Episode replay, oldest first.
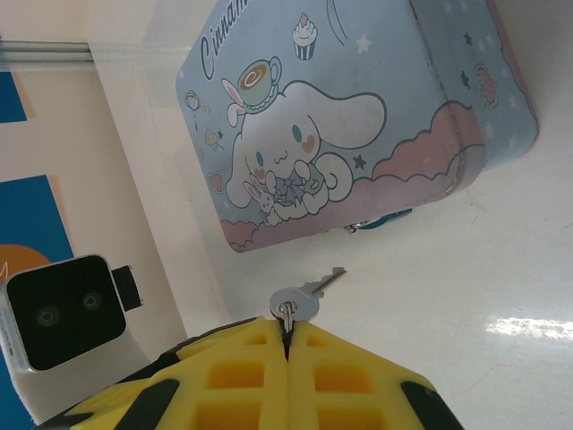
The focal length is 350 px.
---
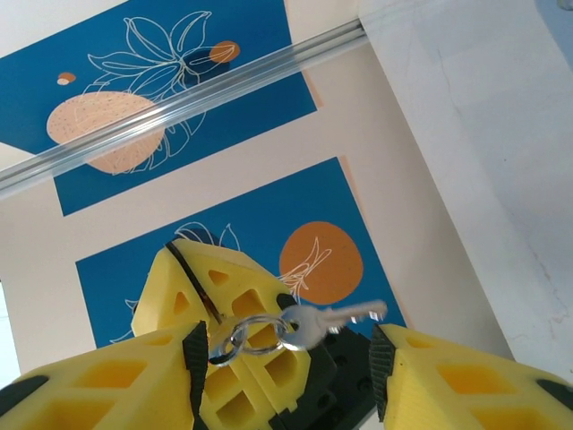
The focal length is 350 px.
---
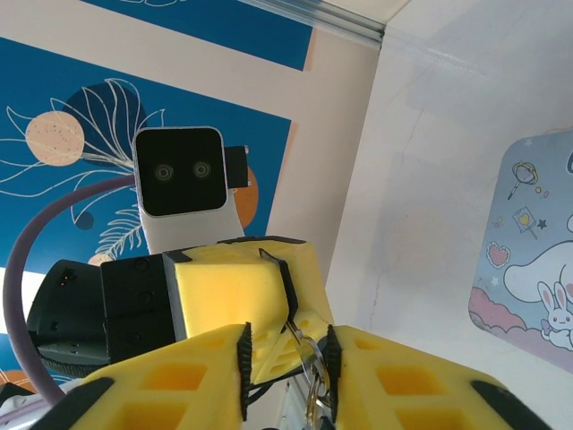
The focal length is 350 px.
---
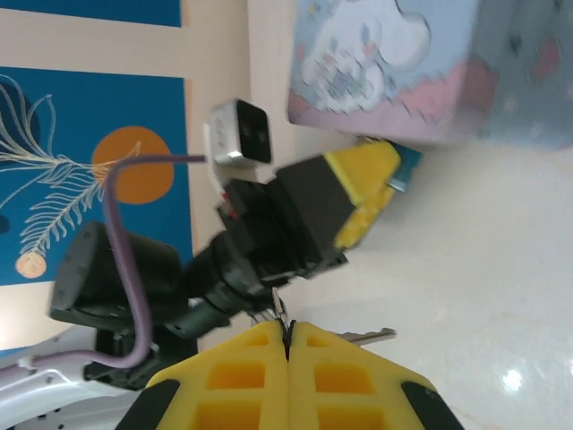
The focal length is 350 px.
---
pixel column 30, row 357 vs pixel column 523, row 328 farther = Pixel column 30, row 357
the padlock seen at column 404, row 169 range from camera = 19.9 centimetres
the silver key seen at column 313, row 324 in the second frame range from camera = 11.1 centimetres
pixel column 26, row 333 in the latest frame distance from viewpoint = 67.4 centimetres
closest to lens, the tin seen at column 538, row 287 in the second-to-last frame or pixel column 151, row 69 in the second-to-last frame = The tin seen at column 538, row 287 in the second-to-last frame
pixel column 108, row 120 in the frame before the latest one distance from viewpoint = 67.0 centimetres
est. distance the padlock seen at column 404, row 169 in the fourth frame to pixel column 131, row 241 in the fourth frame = 16.9 centimetres
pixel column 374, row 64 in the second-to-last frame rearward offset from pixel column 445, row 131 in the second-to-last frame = 34.0 centimetres
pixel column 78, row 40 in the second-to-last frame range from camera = 65.2 centimetres
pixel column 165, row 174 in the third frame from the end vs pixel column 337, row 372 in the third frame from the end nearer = Pixel column 337, row 372 in the third frame from the end
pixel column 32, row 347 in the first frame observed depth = 14.4 centimetres
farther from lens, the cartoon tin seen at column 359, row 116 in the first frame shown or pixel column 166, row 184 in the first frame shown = Pixel column 166, row 184 in the first frame shown
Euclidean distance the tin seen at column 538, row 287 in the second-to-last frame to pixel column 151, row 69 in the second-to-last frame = 70.9 centimetres
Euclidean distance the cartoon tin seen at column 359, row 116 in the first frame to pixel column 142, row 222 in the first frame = 67.4 centimetres
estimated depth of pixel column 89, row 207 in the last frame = 70.2 centimetres
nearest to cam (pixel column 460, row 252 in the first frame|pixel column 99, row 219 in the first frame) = Pixel column 460, row 252 in the first frame
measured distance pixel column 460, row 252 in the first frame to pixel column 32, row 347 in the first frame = 20.9 centimetres
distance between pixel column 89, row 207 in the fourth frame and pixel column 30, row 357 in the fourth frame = 46.5 centimetres
